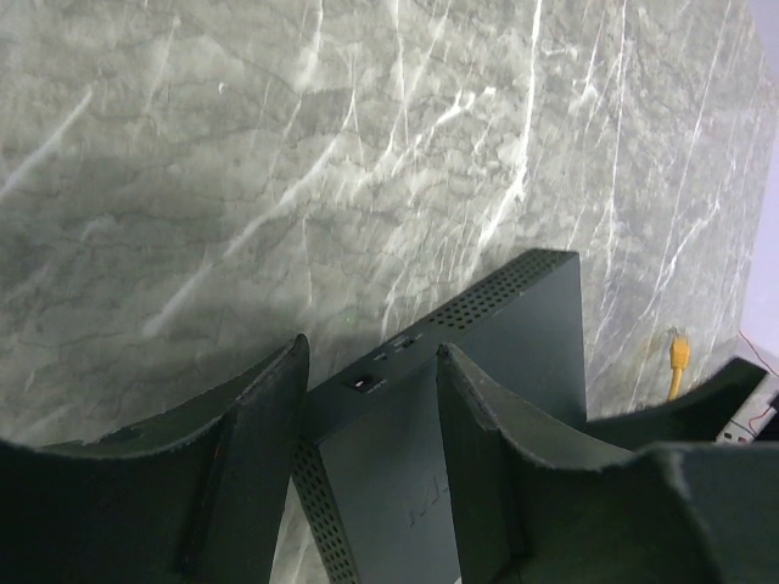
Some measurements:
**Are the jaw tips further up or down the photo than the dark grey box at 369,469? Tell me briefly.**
In the photo, the jaw tips appear further up.

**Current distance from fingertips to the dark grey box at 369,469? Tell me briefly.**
1.4 inches away.

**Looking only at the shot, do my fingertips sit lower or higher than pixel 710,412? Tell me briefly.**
In the shot, the fingertips appear higher than pixel 710,412.

